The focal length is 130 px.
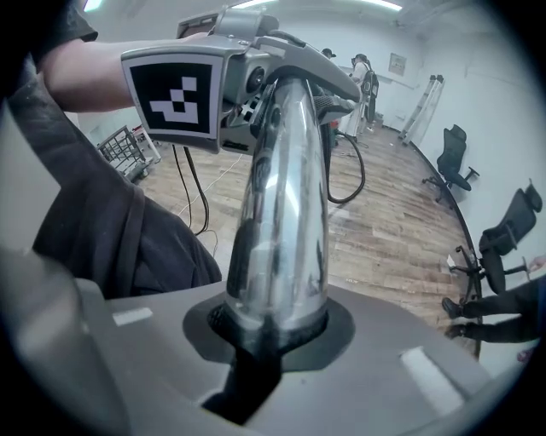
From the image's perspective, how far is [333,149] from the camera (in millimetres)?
1745

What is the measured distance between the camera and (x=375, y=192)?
118.4cm

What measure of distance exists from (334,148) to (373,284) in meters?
1.848

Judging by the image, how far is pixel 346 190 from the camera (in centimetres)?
122.4

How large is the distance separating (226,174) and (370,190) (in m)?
1.664

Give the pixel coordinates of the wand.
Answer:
[282,205]

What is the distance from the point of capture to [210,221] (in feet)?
3.558

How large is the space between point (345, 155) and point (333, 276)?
1652 mm

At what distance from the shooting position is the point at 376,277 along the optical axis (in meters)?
0.718

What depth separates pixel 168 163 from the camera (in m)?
1.901

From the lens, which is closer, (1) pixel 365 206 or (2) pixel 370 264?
(2) pixel 370 264

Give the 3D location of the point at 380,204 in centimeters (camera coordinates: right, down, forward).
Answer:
(108.1, -8.4, 108.9)

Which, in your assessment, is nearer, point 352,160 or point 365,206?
point 365,206

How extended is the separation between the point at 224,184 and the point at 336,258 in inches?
50.86

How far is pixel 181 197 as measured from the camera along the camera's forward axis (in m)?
1.303

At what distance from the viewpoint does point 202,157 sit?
1.837m

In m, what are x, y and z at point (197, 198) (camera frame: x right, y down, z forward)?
(-0.808, -0.154, 1.267)

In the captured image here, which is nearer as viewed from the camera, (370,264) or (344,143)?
(370,264)
